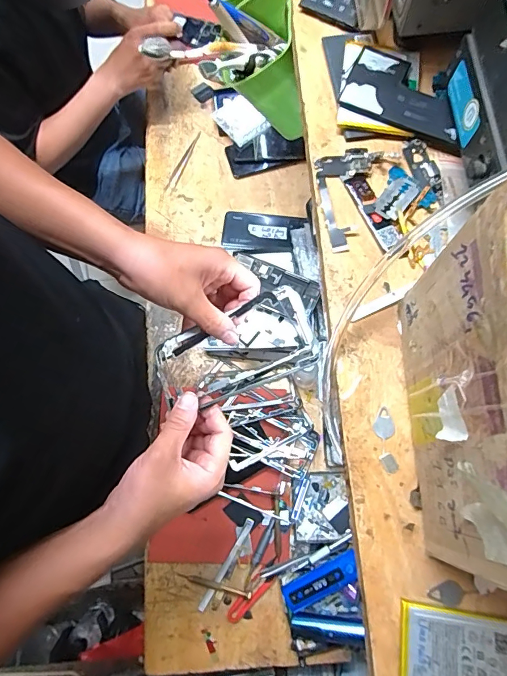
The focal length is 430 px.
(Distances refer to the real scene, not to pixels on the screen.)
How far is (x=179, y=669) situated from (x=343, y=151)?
672 millimetres

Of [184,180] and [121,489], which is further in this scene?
[184,180]

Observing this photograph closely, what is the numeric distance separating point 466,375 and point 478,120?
21.4cm

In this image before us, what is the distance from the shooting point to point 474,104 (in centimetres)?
30.9

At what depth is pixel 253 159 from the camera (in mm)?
816

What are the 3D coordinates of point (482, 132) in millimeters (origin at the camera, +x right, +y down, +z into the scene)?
(161, -145, 300)

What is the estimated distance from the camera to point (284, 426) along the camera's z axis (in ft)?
2.174

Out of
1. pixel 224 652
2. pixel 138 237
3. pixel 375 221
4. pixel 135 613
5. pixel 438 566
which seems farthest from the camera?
pixel 135 613

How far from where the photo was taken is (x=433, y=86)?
0.372m

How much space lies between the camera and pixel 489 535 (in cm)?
18.2

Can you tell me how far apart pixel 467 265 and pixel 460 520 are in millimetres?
126

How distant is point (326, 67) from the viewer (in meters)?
0.379

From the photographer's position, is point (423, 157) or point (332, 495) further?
point (332, 495)

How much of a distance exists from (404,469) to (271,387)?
424 mm

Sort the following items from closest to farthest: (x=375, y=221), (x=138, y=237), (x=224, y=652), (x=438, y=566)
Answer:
(x=438, y=566), (x=375, y=221), (x=138, y=237), (x=224, y=652)

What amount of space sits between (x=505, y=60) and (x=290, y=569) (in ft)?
2.019

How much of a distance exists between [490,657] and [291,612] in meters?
0.398

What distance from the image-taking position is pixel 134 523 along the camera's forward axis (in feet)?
1.154

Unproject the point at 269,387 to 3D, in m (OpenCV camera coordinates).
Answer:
(0.025, 0.081, 0.697)

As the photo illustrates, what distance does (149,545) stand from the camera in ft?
2.052

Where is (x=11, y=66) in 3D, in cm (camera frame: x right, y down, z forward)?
(-38.6, -43.3, 68.0)

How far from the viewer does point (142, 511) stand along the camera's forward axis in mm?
353

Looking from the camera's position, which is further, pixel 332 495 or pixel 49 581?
pixel 332 495
